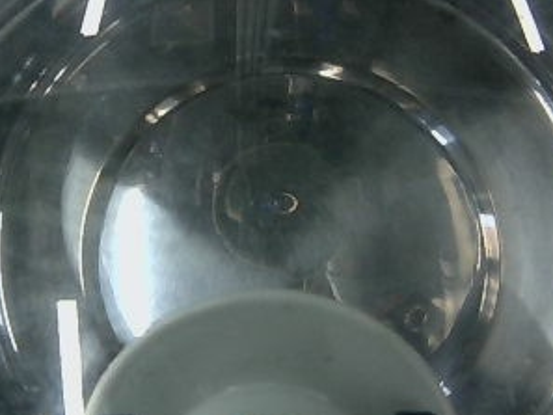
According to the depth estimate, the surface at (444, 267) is eleven inches from the camera.
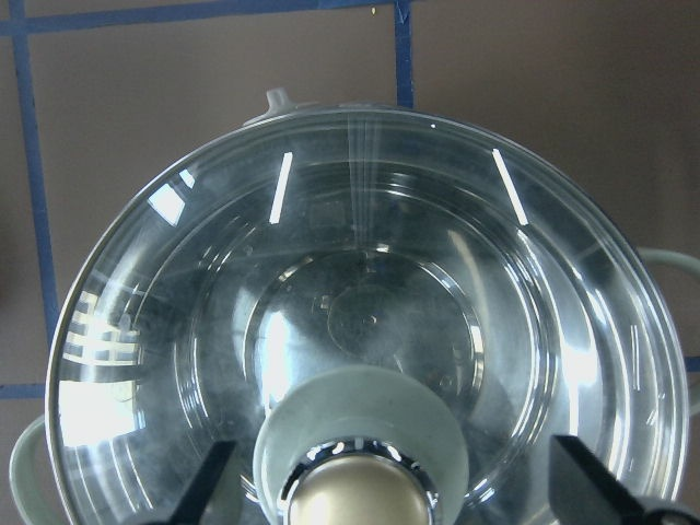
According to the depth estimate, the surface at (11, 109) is thirteen inches from the camera.
